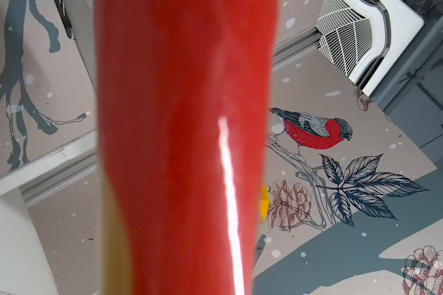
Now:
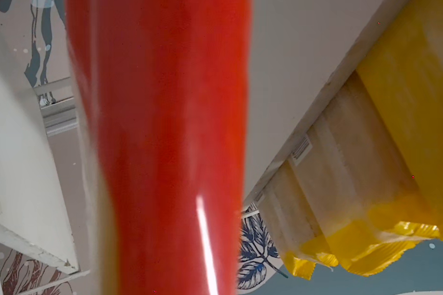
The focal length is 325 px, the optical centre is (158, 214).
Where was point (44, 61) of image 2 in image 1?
[23, 147]
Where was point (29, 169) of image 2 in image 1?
[15, 247]
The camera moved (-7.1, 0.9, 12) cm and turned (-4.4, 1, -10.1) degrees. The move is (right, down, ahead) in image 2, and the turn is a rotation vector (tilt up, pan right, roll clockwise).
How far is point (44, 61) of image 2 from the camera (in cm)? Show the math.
Match in image 1: (23, 147)
Lens distortion: small, but non-square pixels can throw off triangulation
Depth by eye ≈ 54.8 cm
